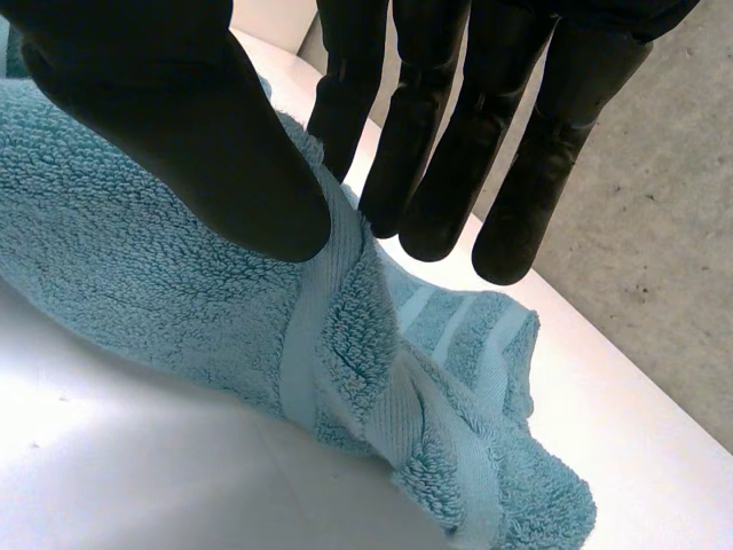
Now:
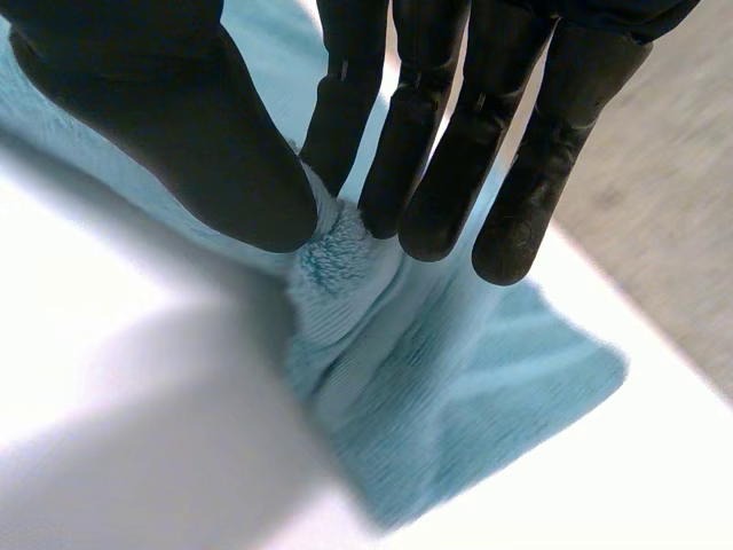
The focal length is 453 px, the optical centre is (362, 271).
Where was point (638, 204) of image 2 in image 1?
[672, 299]
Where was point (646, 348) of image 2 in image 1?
[700, 457]
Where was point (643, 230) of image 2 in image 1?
[680, 326]
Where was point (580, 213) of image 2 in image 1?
[612, 308]
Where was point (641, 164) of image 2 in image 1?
[672, 259]
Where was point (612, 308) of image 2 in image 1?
[656, 410]
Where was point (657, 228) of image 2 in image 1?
[696, 324]
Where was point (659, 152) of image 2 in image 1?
[688, 248]
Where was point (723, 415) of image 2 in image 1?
out of view
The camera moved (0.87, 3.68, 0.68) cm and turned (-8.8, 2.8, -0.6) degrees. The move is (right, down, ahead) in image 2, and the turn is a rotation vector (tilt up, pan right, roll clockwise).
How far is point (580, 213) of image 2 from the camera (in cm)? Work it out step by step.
In image 1: (612, 308)
Lens distortion: small
Corrected for the turn = (612, 308) rotated by (8.8, -2.8, 0.6) degrees = (584, 241)
Shift in y = 241 - 213 = 28 px
Pixels from centre = 241 - 271 = -30 px
Depth = (focal length × move down - pixels from centre × move ahead) / shift = (453 × 3.68 - (-30) × 0.68) / 28 = (1667.04 - (-20.4)) / 28 = 1687.44 / 28 = 60.3 cm
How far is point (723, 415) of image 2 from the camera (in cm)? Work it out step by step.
In image 1: out of view, so can't triangulate
Estimated depth ≈ 49.6 cm
